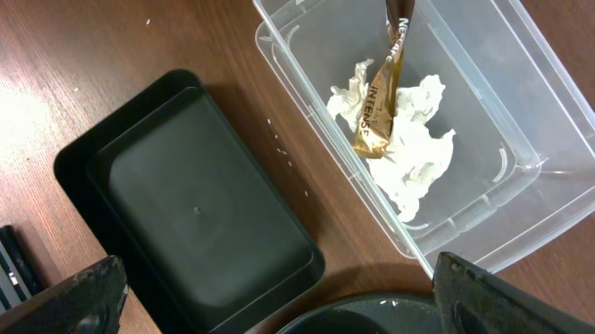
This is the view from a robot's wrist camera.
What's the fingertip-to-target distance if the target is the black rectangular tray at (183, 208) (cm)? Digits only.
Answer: 29.8
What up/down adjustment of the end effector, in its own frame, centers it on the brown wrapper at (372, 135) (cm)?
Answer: 5.2 down
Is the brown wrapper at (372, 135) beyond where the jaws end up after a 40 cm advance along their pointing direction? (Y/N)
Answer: N
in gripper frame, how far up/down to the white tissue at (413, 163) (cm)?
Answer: 8.2 down
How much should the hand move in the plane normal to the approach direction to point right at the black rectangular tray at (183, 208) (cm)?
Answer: 11.6 left, then 14.2 down
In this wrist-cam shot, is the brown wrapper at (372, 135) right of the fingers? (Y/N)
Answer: Y
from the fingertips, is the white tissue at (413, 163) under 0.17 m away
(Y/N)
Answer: N
